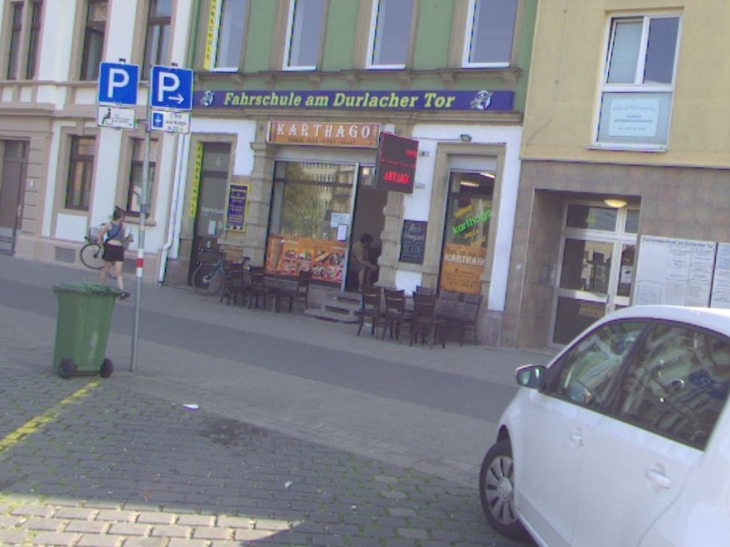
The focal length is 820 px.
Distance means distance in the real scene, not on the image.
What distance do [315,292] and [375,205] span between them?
20.4ft

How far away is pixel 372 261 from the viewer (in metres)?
19.1

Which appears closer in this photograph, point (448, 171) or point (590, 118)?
point (590, 118)

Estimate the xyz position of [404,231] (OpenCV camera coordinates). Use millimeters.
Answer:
(800, -780, 16000)

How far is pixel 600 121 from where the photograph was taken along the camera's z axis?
1358 cm

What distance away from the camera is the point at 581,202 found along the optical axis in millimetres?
14955

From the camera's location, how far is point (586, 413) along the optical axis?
3611mm

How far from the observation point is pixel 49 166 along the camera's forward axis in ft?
77.2

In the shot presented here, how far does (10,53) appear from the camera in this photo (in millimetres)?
25020

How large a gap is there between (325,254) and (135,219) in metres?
6.09

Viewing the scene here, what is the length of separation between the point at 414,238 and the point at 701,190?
5.65 meters

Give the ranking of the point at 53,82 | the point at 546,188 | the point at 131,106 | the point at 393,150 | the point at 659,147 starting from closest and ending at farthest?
1. the point at 131,106
2. the point at 659,147
3. the point at 546,188
4. the point at 393,150
5. the point at 53,82

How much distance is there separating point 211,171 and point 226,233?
1.61m

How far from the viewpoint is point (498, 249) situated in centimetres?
1460

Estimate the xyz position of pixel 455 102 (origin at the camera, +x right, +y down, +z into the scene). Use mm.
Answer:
(1716, -3073, 15189)

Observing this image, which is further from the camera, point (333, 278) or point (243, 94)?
point (243, 94)

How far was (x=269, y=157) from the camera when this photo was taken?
18.5m

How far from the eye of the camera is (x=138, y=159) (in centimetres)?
2180

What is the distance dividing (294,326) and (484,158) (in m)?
4.58

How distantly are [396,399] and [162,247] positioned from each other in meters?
12.4

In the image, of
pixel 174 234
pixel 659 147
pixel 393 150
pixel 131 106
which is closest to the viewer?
pixel 131 106

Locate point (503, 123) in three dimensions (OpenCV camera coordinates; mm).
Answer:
(2530, -2613, 14660)
